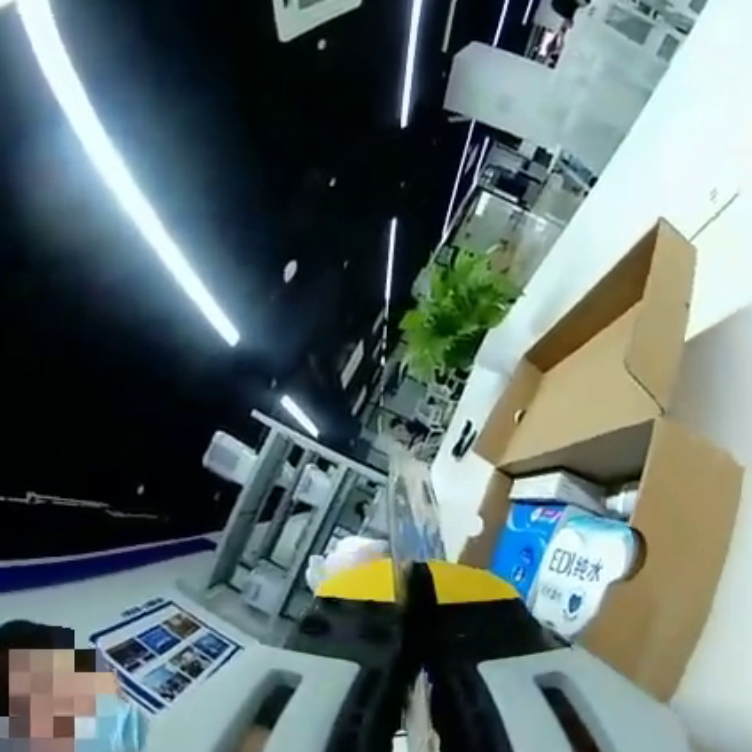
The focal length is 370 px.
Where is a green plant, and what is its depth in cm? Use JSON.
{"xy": [469, 300], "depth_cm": 86.1}
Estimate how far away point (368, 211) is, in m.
4.169
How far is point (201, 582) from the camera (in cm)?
220.6
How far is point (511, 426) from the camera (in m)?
0.462
